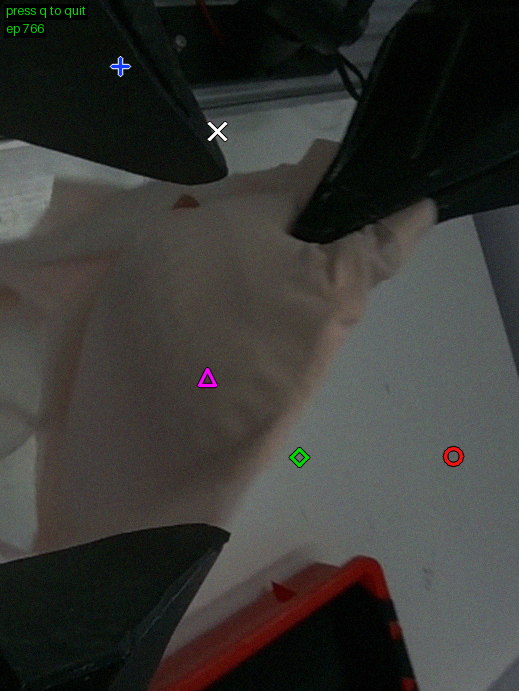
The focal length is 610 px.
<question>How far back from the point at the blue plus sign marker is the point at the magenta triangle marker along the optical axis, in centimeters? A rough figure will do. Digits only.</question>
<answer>7</answer>
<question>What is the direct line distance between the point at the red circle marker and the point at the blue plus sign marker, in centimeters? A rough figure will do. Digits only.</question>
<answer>67</answer>
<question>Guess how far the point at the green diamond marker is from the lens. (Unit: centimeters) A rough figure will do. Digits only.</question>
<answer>58</answer>
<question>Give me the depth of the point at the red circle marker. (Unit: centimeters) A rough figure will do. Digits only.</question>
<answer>69</answer>
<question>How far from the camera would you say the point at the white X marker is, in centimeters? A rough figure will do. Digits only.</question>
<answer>57</answer>
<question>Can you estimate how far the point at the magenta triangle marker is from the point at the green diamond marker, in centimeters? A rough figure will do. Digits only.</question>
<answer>43</answer>
